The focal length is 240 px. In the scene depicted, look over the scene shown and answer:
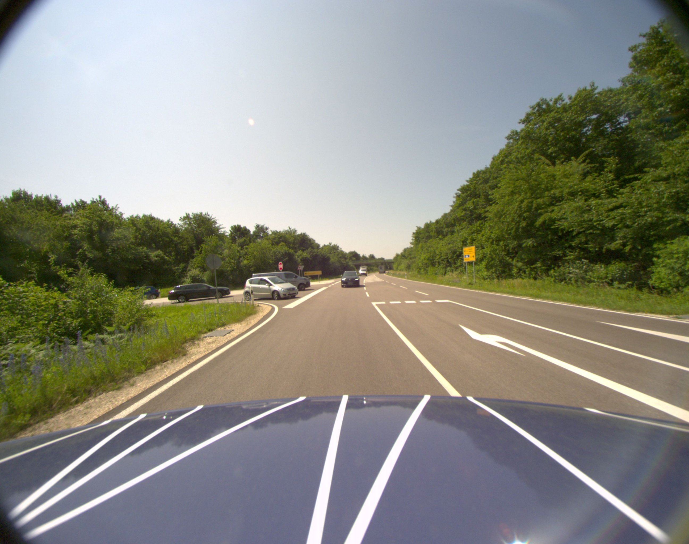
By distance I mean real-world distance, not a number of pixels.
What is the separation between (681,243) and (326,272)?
59.4 metres

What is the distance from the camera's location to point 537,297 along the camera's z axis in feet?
40.7

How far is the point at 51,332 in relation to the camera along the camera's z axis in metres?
6.41

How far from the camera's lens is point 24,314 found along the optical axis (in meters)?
7.24

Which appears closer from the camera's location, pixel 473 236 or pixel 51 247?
pixel 473 236

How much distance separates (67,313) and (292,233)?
62.8m

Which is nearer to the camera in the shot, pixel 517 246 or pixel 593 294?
pixel 593 294

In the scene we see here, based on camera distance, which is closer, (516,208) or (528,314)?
(528,314)

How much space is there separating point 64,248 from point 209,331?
38.9m

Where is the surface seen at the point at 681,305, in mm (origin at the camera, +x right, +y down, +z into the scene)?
(11510, 1036, 8293)

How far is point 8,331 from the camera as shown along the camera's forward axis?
644cm

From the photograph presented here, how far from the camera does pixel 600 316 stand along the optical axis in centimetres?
780

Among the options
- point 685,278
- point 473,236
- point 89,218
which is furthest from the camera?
point 89,218

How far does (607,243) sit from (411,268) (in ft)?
163

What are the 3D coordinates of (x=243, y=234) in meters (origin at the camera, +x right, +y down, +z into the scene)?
(-27.50, -10.77, 64.75)

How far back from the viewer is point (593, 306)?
9.61 m

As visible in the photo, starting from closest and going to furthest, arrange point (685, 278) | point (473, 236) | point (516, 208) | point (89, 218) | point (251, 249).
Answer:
point (685, 278), point (516, 208), point (473, 236), point (89, 218), point (251, 249)

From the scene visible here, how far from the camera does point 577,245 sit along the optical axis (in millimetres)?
15117

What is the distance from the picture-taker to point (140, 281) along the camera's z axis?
34.8 m

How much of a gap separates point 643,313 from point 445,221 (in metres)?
58.5

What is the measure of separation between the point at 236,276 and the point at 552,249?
4046cm

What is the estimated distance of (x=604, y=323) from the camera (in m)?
6.78

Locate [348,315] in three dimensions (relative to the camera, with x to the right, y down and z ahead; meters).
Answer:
(0.09, 1.57, 9.45)
